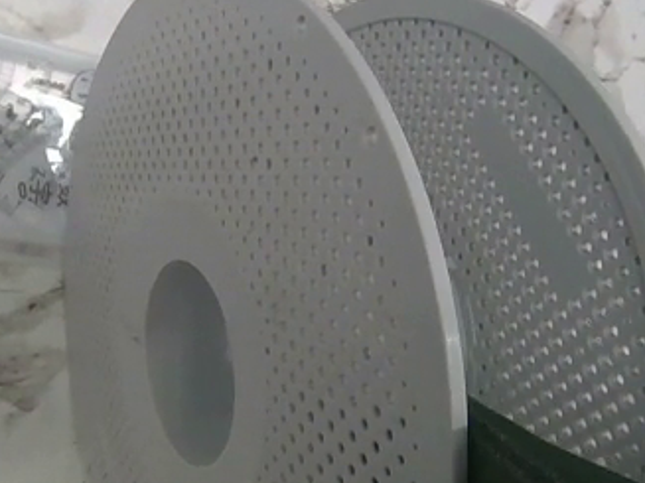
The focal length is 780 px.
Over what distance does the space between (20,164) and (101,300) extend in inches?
2.83

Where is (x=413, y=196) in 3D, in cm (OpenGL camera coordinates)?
(1.5, 0.7, -13.1)

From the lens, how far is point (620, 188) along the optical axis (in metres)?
0.17

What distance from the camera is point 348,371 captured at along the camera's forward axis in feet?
0.47

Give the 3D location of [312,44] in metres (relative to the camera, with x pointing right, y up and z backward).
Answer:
(-0.002, 0.037, -0.151)

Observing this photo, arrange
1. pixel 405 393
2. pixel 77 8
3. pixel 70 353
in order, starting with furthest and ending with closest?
pixel 77 8, pixel 70 353, pixel 405 393

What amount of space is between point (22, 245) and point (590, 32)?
364mm

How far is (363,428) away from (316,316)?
2.4 centimetres

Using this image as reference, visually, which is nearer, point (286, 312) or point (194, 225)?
point (286, 312)

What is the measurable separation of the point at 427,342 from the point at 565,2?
39.7cm

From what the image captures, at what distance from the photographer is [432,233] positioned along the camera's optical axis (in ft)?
0.43

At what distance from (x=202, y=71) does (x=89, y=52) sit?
0.13 meters

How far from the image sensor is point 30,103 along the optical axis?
27.6cm

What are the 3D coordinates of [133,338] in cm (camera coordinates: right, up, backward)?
(-5.5, -2.8, -21.9)

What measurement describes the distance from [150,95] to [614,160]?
0.11m

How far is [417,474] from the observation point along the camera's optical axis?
0.13 meters

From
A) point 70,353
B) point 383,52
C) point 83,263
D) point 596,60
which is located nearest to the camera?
point 383,52

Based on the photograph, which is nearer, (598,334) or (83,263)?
(598,334)

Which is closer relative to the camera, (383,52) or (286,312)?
(286,312)

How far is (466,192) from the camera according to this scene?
200mm

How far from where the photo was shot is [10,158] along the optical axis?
0.27m

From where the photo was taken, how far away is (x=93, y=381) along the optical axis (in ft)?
0.81

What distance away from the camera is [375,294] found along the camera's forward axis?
0.14 meters
